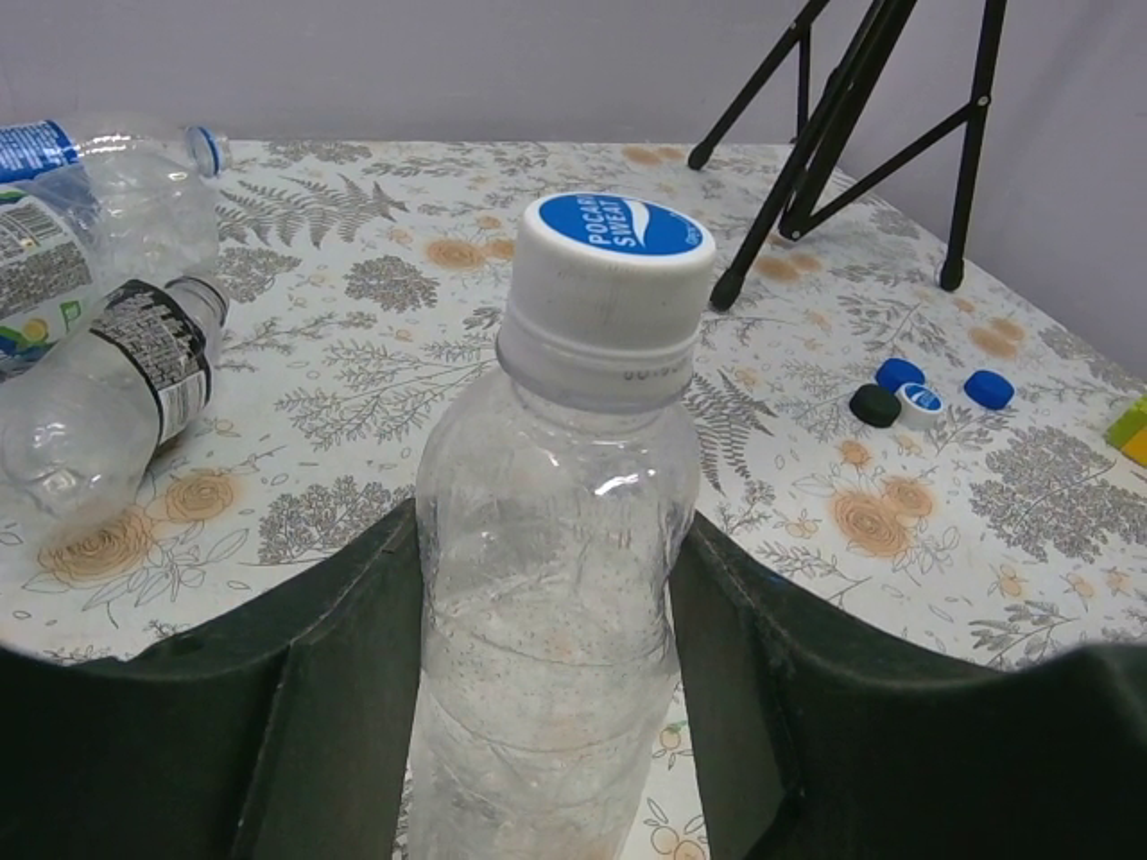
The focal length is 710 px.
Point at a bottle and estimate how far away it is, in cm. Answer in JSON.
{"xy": [560, 473], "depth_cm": 11.4}
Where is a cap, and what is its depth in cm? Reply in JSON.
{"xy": [612, 282], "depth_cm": 9.5}
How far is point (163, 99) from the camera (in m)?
0.512
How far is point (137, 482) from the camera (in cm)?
28.4
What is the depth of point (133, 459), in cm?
27.4
